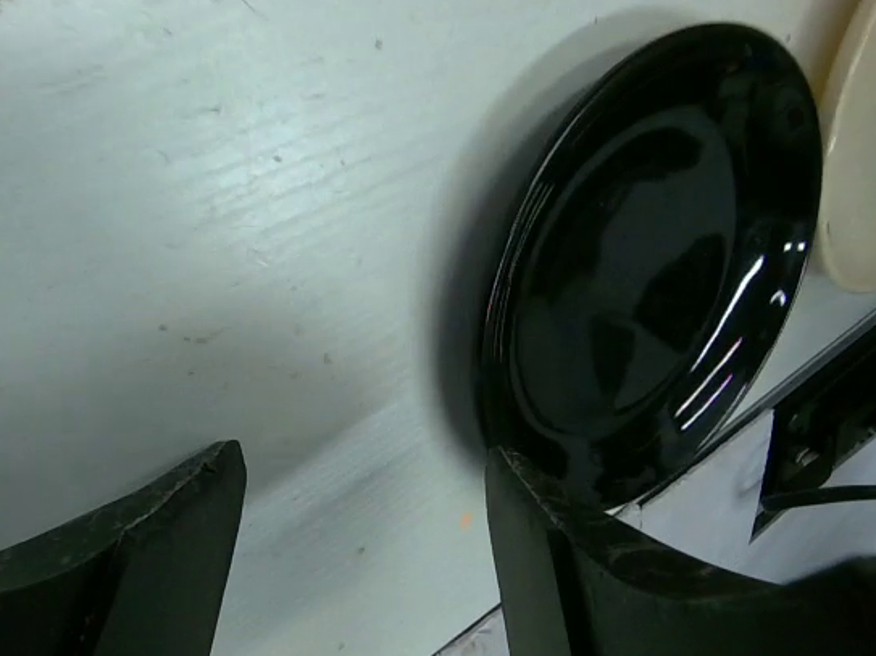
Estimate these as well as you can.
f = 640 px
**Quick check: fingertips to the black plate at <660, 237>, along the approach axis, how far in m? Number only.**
0.081

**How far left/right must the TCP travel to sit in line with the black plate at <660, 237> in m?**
right by 0.092

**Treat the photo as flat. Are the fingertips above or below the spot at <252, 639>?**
above

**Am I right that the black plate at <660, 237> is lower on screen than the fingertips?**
no

